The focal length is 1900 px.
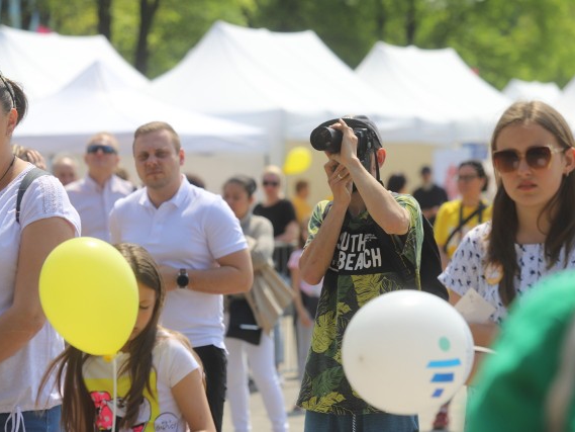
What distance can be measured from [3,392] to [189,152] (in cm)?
1528

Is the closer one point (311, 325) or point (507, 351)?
point (507, 351)

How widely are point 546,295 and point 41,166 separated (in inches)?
268

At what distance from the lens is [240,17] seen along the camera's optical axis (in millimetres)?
57381

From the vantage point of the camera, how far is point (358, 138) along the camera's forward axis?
688 cm

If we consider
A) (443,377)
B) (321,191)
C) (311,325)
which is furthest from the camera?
(321,191)

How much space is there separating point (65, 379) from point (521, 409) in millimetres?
3885

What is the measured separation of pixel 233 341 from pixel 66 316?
27.0ft

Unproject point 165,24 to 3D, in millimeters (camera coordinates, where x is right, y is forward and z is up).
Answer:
(-3711, 57659, 5797)

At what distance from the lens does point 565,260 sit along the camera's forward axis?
233 inches

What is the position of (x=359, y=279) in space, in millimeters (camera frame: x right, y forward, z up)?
(259, 6847, -229)

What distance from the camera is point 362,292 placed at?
22.4ft

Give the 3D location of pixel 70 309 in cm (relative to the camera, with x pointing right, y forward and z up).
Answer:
(-64, 555, -27)

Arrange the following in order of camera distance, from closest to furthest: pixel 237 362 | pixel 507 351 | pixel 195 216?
1. pixel 507 351
2. pixel 195 216
3. pixel 237 362

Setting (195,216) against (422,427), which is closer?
(195,216)

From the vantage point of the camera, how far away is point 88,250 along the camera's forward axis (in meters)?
5.56

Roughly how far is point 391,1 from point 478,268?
2531 inches

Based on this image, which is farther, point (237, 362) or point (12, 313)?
point (237, 362)

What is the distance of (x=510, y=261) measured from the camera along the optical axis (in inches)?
238

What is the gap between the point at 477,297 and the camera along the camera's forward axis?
6029mm

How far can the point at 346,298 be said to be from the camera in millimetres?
6839

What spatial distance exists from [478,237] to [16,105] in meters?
1.69

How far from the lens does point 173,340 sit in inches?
256
